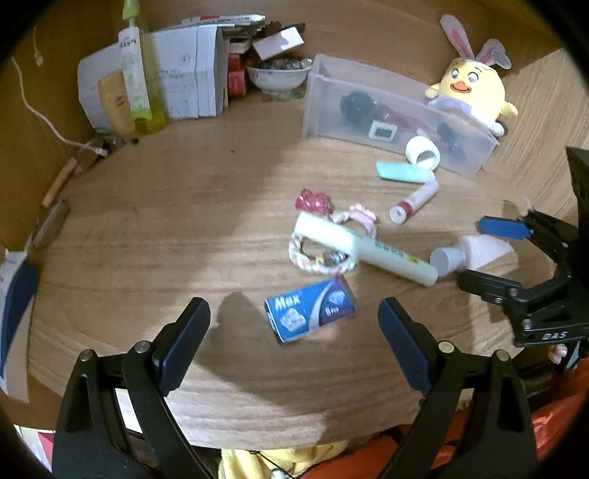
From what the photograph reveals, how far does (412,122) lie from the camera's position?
0.204 m

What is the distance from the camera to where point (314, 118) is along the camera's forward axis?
22.3cm

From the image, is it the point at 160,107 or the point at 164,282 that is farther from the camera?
the point at 160,107

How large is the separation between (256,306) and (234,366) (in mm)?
39

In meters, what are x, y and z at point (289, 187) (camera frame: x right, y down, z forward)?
(-0.004, -0.043, 0.191)

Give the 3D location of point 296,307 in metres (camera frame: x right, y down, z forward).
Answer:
(0.001, 0.039, 0.124)

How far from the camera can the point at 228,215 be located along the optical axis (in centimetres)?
16.8

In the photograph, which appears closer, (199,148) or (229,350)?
(229,350)

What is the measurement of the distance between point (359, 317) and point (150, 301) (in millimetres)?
135

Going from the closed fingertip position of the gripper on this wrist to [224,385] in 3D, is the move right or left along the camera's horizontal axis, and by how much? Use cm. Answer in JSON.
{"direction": "left", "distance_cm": 3.8}

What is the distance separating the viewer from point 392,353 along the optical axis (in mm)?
117

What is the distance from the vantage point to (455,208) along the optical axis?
7.95 inches

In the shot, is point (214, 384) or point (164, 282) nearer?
point (214, 384)

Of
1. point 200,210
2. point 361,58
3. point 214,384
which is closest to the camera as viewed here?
point 214,384

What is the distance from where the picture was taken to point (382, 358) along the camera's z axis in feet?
0.379

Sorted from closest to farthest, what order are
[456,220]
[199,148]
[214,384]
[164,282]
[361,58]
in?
[214,384], [164,282], [456,220], [199,148], [361,58]

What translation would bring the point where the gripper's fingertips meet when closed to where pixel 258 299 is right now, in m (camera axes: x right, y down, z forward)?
(-0.021, 0.002, 0.003)

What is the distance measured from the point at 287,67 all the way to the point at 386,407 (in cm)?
39.2

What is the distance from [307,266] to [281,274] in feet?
0.058

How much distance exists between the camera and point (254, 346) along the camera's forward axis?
116mm

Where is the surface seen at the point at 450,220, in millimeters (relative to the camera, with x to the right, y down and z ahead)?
(157, -18, 190)

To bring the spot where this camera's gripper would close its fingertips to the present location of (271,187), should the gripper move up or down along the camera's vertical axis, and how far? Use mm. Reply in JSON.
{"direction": "up", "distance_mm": 78}

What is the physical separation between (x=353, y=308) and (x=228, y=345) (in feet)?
0.250

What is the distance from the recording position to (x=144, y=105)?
0.669 ft

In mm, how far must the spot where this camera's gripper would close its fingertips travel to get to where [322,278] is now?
25

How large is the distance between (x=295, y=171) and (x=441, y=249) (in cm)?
14.3

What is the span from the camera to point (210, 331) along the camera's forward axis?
118 millimetres
